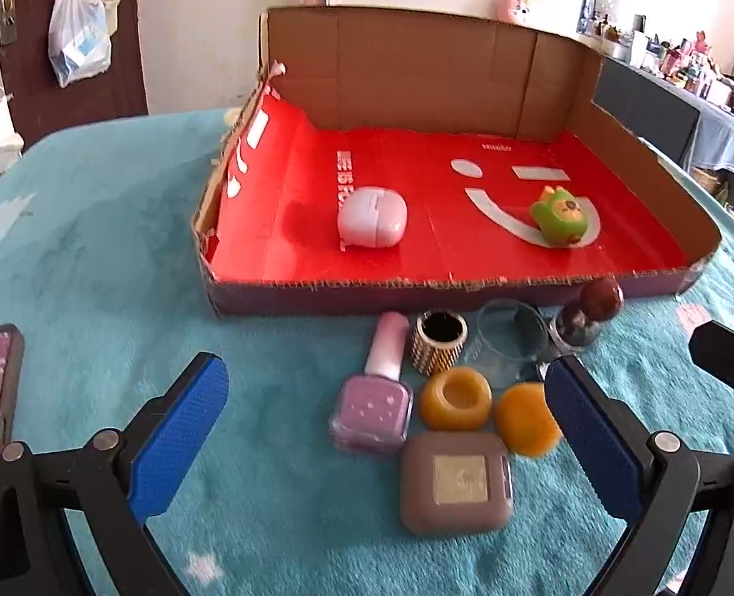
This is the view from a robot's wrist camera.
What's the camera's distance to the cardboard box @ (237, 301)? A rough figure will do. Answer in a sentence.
I'd say 20 centimetres.
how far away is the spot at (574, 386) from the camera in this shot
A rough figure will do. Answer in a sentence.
The spot at (574, 386) sits about 9 centimetres away.
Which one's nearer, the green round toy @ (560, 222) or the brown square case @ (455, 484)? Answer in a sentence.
The brown square case is nearer.
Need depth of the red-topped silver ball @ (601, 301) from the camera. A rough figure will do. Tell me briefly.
19 centimetres, roughly.
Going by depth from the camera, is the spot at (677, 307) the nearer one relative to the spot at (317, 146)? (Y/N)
Y
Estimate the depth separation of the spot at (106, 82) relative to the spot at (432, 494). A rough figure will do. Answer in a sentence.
Depth difference is 74 centimetres.
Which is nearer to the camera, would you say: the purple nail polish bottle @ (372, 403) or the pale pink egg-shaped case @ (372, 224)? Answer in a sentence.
The nearer one is the purple nail polish bottle.
